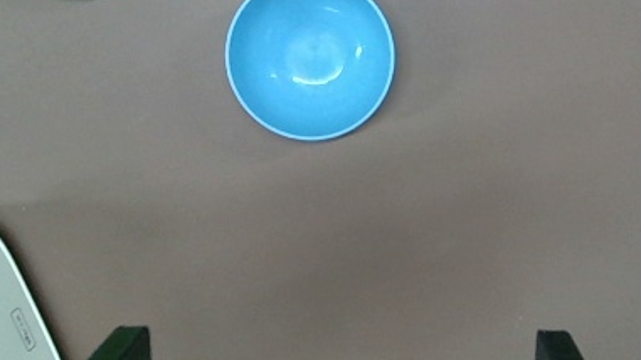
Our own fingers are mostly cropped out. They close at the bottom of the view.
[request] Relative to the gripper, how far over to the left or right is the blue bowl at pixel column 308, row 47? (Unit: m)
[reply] 0.058 to the left
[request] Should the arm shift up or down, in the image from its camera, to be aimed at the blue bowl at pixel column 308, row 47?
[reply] up
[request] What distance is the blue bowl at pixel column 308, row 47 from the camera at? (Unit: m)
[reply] 0.560
